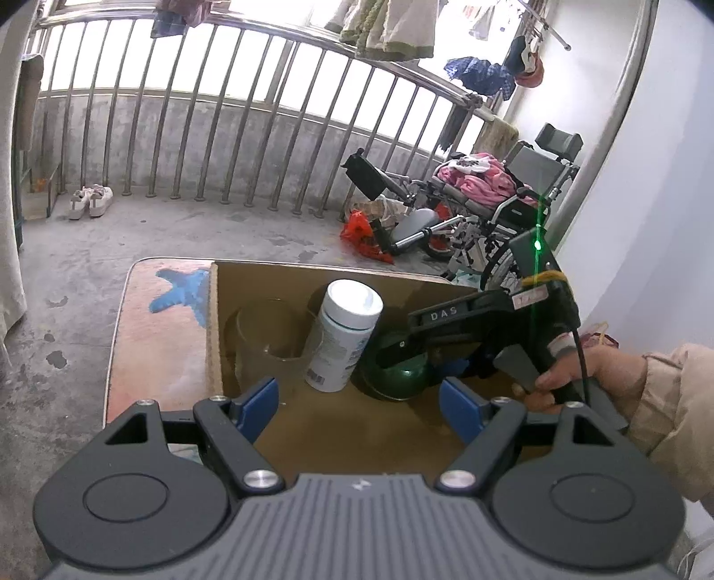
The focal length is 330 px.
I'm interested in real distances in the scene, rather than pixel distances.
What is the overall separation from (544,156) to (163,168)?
208.6cm

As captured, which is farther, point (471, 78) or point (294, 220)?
point (294, 220)

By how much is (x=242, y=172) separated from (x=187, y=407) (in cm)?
170.9

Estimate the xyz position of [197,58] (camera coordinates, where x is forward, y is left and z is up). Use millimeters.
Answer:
(1159, 812, 1214)

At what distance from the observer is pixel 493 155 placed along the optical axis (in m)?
1.983

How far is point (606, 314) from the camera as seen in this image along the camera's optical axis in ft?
3.489

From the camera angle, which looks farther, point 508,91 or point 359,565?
point 508,91

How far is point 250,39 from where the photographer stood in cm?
119.3

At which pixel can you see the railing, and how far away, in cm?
[223, 125], 145.9 cm

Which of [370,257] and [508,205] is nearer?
[508,205]

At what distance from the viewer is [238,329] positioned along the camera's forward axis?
0.815 feet

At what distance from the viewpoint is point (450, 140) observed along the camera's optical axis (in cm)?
188.4

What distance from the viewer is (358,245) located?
1778 millimetres

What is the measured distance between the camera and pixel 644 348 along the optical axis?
1.055 meters

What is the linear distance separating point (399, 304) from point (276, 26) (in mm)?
1609

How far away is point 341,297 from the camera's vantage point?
0.277 m

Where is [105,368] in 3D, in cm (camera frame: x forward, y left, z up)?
(68.4, 68.7, -17.5)

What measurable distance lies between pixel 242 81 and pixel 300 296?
1620 mm
